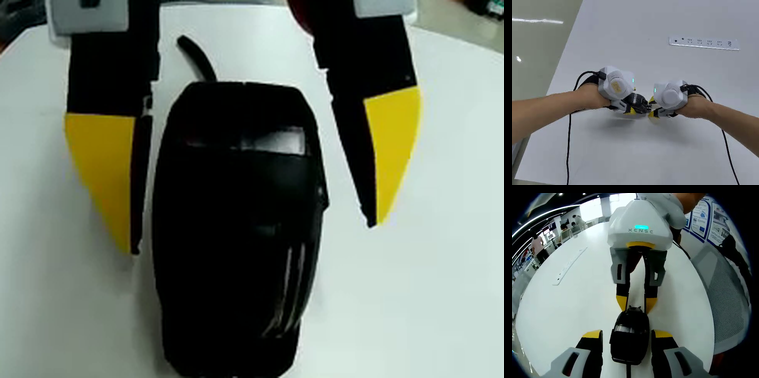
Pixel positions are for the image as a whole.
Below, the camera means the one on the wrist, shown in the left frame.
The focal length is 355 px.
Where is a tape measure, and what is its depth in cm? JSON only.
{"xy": [241, 223], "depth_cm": 8.3}
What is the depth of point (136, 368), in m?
0.132
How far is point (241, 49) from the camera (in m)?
0.285
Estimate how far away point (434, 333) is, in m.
0.140
